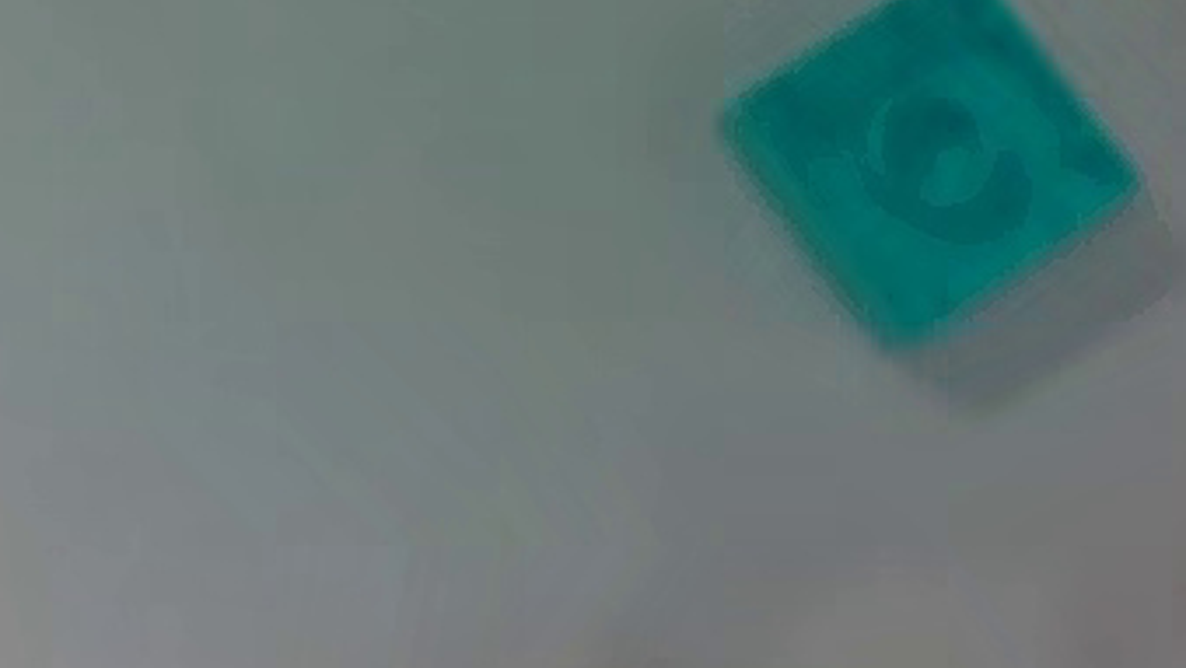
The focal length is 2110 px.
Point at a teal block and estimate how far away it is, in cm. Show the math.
Pixel: (925, 148)
Opposite edges: (804, 247), (1051, 63)
Span in pixels = √((1051 - 804)² + (247 - 63)²) = 308 px
Actual span ≈ 3.3 cm
Distance from the camera = focal length · actual span / span in pixels = 2110 · 3.3 / 308 = 22.6 cm
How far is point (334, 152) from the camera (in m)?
0.233
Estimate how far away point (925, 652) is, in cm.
22.6
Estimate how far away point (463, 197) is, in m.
0.233
